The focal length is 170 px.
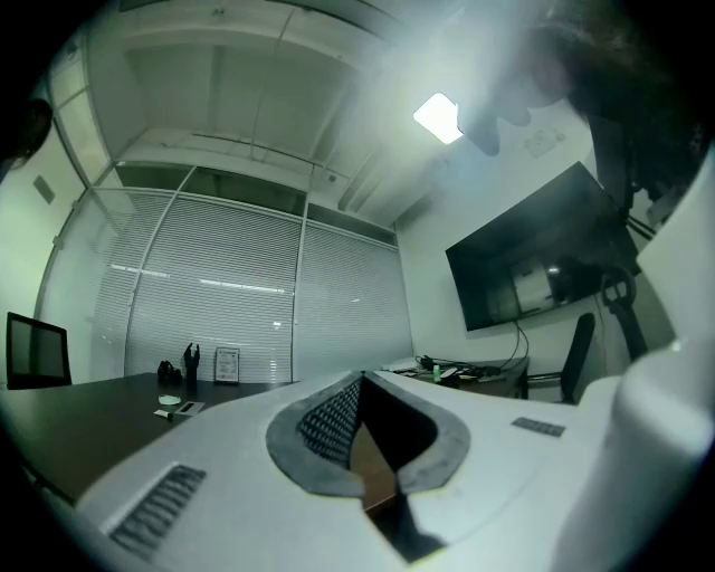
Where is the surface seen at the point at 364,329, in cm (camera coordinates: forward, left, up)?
(160.4, -3.4, -40.2)

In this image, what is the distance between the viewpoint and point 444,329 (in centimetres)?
155.9

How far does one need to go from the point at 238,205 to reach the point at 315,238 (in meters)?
0.818

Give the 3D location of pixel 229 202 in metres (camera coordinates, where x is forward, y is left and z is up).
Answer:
(1.230, 1.218, 0.787)

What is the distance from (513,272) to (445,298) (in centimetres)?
76.5

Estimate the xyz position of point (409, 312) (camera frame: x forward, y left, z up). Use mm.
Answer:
(1974, -580, -298)

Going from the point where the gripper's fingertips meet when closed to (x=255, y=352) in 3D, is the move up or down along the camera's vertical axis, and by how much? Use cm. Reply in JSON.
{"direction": "down", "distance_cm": 41.8}

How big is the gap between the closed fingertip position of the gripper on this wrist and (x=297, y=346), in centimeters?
130.4

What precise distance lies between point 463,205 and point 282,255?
6.284 ft

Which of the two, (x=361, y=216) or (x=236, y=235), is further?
(x=361, y=216)

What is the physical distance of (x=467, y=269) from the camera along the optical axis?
1.217 m

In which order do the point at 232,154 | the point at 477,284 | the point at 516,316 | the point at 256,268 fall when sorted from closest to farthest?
the point at 516,316 < the point at 477,284 < the point at 256,268 < the point at 232,154

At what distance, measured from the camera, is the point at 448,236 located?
1682 mm

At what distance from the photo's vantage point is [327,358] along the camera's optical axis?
1331 millimetres

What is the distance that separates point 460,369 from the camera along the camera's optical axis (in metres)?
1.006

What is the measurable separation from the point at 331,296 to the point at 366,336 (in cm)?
51.8

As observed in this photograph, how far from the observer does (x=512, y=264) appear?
2.956 ft

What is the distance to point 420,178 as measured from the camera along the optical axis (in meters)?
1.559

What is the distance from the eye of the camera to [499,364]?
35.58 inches

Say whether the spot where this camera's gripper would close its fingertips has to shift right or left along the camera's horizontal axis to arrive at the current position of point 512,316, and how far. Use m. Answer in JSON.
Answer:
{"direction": "right", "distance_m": 0.979}

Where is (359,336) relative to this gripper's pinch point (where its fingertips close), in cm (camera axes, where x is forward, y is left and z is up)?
(143.8, 2.7, -41.1)

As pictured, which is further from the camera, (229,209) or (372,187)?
(372,187)

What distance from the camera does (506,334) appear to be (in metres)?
1.056

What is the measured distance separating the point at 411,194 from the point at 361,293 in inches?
50.53

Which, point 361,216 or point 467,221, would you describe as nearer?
point 467,221

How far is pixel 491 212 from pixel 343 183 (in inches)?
72.33

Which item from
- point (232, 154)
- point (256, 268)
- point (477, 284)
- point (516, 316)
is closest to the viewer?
point (516, 316)
